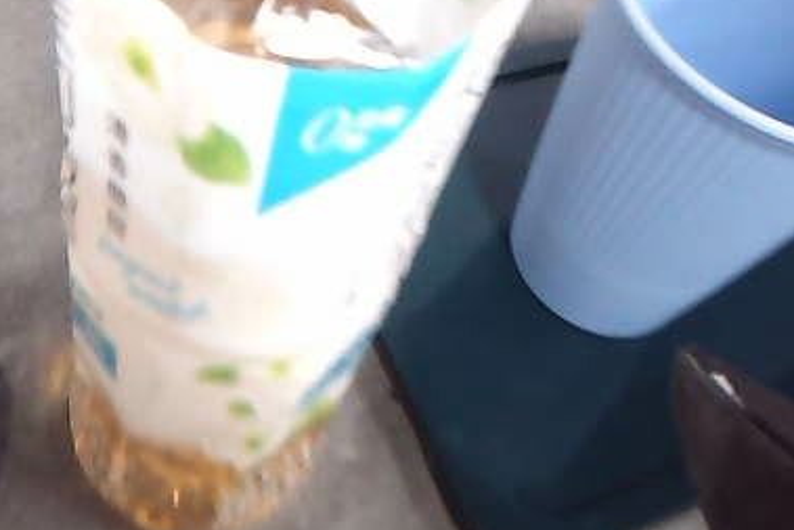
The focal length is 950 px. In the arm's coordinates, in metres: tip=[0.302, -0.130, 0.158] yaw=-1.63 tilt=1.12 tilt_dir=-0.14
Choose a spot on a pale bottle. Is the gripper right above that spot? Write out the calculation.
Pale bottle: at (267, 177)
Where the gripper would land: below the picture
Error right in the picture ≈ -0.014 m
Error up in the picture ≈ 0.016 m
Picture right, in the arm's axes = (cos(yaw), sin(yaw)) = (cos(-1.63), sin(-1.63)) = (-0.059, -0.998)
Picture up, in the arm's axes = (-sin(yaw), cos(yaw)) = (0.998, -0.059)
Move = error right × picture right + error up × picture up = -0.014 × (-0.059, -0.998) + 0.016 × (0.998, -0.059) = (0.017, 0.013) m
Target = tip + move = (0.302, -0.130) + (0.017, 0.013) = (0.319, -0.117) m
Distance to move = √(0.017² + 0.013²) = 0.021 m
Lined up (within 0.02 m)? 0.021 ≥ 0.02, so no
